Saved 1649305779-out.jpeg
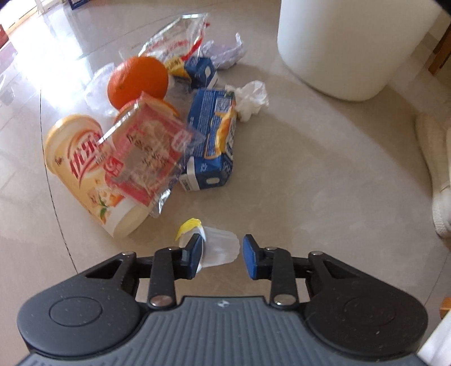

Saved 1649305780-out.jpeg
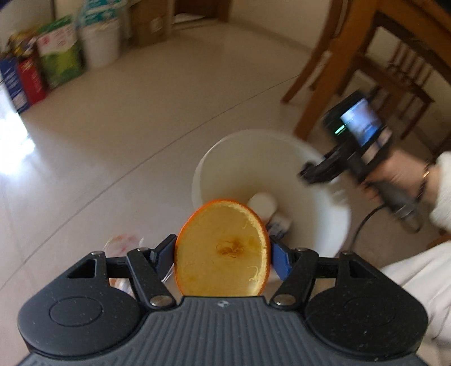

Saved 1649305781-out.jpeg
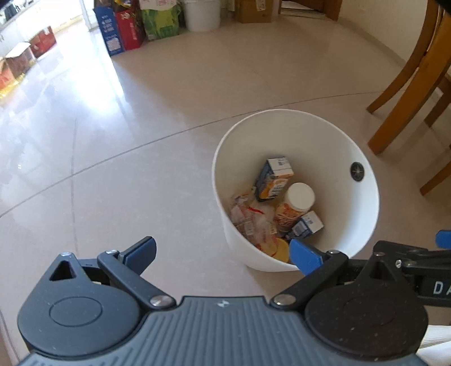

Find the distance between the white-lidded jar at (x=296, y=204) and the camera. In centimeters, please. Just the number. 35.3
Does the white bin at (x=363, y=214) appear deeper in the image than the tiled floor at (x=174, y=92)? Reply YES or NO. NO
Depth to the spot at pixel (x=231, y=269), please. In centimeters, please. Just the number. 43.4
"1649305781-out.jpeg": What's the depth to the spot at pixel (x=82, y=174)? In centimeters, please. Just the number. 54.6
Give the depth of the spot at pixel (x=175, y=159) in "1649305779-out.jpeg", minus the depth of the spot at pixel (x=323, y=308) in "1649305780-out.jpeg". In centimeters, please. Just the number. 12.9
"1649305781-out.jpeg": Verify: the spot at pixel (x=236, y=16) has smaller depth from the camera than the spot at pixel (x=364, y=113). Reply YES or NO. NO
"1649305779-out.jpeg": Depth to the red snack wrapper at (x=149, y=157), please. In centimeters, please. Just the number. 17.1
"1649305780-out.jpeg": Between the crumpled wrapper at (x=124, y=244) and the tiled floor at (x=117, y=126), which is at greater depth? tiled floor
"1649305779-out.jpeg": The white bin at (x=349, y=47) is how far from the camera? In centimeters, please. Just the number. 17.2
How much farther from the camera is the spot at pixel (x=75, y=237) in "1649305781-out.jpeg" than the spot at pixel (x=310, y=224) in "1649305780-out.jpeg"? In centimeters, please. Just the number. 9.1
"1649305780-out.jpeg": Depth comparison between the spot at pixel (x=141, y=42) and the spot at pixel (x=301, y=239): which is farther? spot at pixel (x=141, y=42)
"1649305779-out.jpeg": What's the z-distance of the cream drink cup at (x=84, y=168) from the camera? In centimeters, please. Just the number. 15.9
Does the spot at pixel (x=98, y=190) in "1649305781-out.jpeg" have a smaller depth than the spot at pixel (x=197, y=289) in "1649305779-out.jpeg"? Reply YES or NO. NO
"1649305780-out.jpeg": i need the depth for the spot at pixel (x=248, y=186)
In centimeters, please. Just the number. 41.5
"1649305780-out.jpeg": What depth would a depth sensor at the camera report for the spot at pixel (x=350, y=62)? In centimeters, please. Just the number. 43.7
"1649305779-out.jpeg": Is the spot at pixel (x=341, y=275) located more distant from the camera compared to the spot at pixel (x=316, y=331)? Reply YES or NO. YES
